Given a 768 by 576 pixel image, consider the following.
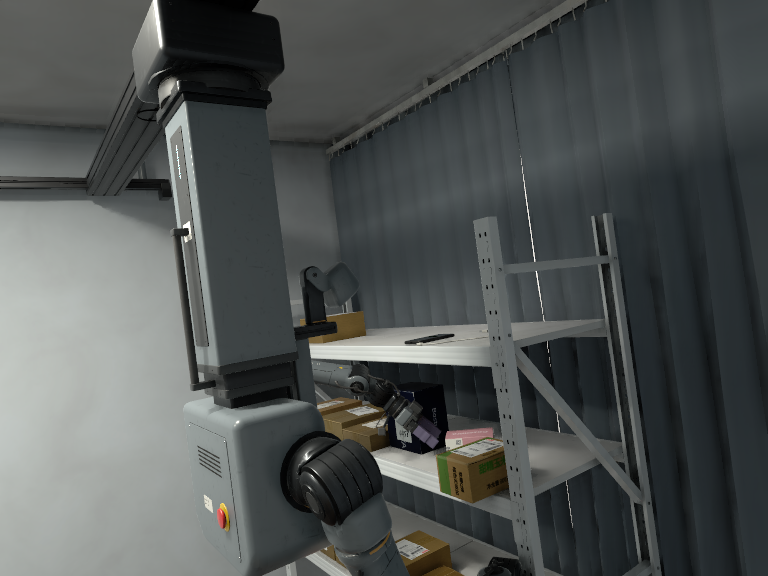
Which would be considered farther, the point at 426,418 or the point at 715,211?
the point at 426,418

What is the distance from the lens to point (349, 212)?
2.728 meters

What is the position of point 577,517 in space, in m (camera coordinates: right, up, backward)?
(0.634, -0.752, -1.745)

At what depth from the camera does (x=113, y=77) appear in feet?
5.886

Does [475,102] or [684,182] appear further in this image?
[475,102]

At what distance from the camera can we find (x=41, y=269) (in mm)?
2069

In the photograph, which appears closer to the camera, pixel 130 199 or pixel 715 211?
pixel 715 211

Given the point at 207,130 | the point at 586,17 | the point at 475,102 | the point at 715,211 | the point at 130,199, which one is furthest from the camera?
the point at 130,199

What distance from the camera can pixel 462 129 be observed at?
6.662 ft

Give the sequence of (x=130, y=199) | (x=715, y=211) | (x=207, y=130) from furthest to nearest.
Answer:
(x=130, y=199)
(x=715, y=211)
(x=207, y=130)

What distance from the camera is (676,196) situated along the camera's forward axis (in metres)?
1.427

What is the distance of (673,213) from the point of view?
1.432m

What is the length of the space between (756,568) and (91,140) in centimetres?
265.5

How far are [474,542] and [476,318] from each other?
2.862ft

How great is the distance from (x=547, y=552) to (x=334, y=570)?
79.1cm

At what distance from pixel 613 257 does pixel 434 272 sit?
85.8cm

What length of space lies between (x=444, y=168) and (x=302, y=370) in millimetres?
1321

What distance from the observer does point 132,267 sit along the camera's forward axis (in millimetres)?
2255

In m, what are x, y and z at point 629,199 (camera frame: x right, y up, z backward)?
(0.701, 0.253, -1.519)

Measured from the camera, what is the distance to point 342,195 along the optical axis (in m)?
2.769

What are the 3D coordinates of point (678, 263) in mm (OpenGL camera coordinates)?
(792, 66, -1431)

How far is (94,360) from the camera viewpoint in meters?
2.145

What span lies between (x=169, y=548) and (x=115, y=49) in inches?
75.91
